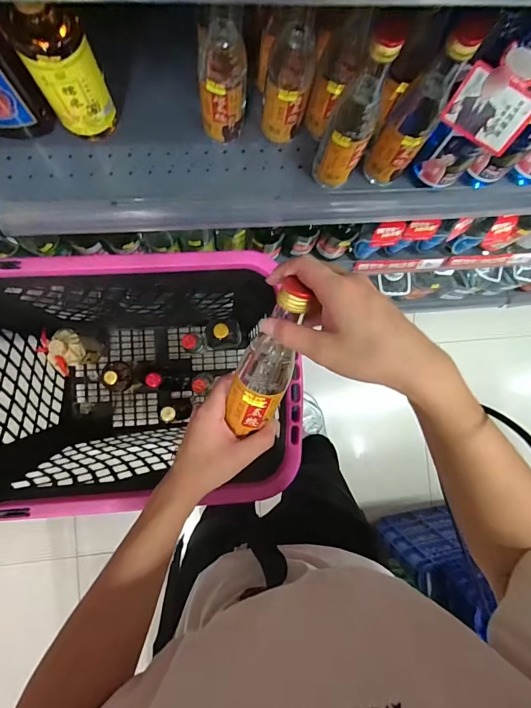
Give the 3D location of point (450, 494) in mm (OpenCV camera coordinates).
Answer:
(163, 123, 347)

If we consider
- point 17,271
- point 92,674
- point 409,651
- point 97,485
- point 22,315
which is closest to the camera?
point 409,651

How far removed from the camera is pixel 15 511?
56.6 centimetres

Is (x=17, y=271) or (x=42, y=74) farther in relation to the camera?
(x=17, y=271)

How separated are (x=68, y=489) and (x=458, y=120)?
0.724 m

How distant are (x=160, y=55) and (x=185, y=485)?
1.852ft

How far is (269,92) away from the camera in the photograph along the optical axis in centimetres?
45.1

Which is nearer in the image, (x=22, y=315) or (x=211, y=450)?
(x=211, y=450)

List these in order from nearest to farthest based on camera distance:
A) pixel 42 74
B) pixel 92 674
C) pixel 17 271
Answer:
pixel 92 674 → pixel 42 74 → pixel 17 271

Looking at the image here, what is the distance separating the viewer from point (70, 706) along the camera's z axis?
1.006 feet

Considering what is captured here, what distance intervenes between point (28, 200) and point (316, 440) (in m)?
0.954

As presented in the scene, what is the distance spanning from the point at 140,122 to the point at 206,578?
1.944ft

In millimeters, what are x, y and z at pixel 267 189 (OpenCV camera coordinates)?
(3, -227, 545)

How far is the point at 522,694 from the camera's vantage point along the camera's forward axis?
21.7 centimetres

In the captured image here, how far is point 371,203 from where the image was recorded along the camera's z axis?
0.586 meters

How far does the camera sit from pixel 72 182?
0.506 meters

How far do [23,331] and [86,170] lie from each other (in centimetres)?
42.8

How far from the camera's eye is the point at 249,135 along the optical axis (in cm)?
53.6

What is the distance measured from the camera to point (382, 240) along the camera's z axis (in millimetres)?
729

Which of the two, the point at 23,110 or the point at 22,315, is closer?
the point at 23,110

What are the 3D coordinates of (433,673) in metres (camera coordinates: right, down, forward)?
(0.101, 0.192, 0.238)

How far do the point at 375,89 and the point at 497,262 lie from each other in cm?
65.0

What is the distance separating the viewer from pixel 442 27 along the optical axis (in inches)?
15.63
